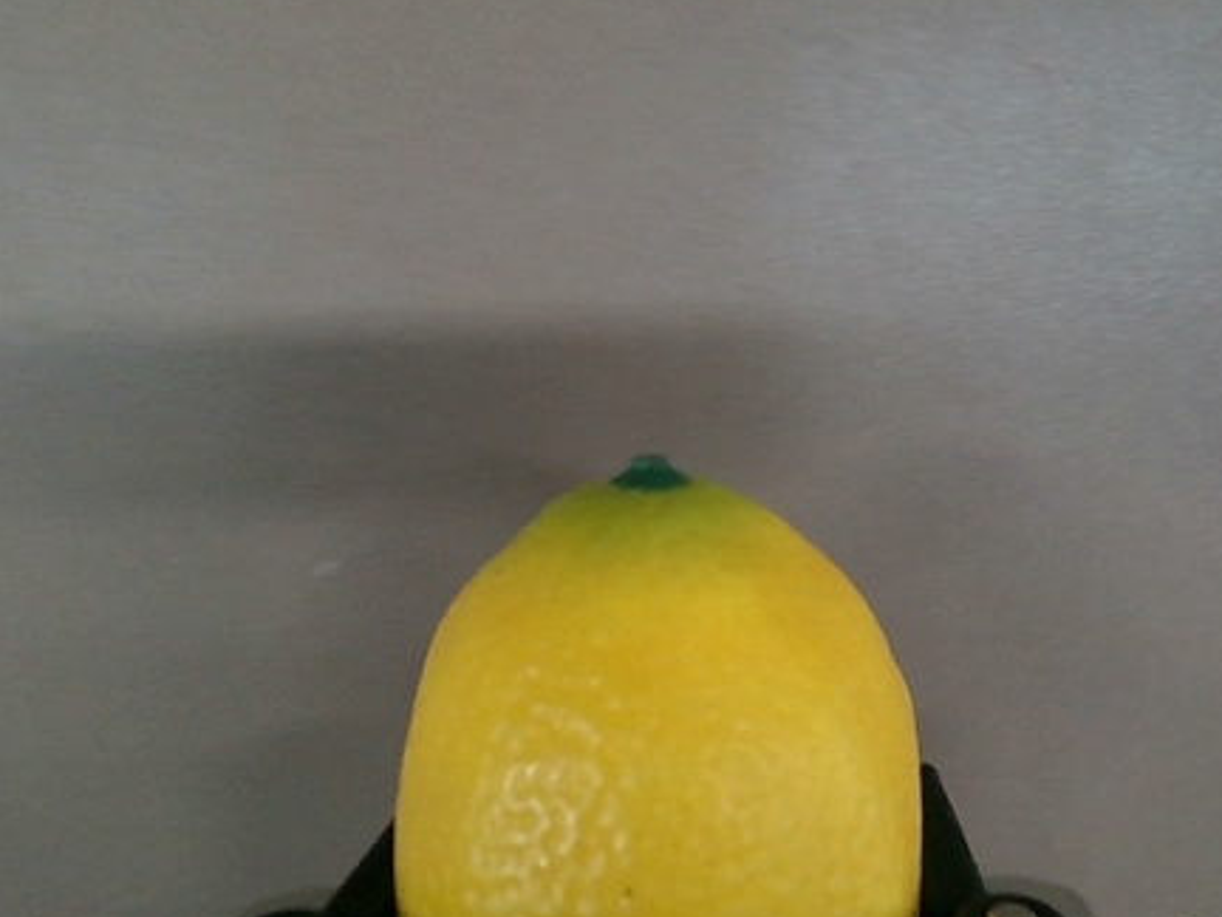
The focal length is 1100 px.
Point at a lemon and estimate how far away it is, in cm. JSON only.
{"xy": [660, 864], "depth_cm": 10.0}
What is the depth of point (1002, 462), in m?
0.189
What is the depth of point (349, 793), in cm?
19.7
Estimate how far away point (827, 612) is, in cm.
12.2
